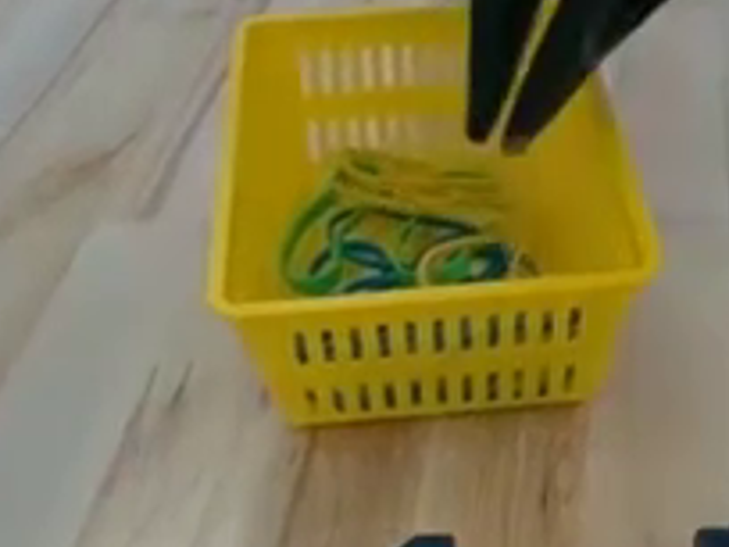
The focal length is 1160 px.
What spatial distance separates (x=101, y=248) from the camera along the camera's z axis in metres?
0.407

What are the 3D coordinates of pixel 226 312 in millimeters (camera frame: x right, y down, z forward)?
(-33, 10, 288)

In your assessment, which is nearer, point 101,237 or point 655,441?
point 655,441

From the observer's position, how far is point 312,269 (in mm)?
376

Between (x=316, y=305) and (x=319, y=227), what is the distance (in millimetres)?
107

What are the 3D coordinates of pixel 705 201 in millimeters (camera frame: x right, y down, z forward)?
(119, -25, 398)

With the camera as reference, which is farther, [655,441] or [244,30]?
[244,30]

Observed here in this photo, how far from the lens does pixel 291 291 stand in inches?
14.48

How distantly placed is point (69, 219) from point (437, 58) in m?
0.141

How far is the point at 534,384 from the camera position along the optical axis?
1.037 ft

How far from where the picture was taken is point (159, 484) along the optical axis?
1.052 ft

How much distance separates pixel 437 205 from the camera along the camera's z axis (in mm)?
396

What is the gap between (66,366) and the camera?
1.190ft

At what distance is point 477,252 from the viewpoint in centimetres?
37.4

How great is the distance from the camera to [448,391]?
31.7 cm

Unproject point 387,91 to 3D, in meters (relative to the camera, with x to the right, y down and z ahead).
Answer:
(0.009, -0.062, 0.411)

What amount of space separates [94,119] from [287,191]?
4.47 inches

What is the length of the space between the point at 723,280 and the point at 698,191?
0.164 ft

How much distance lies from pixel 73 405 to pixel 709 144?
24.3 centimetres

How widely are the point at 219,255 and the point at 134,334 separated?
0.266ft
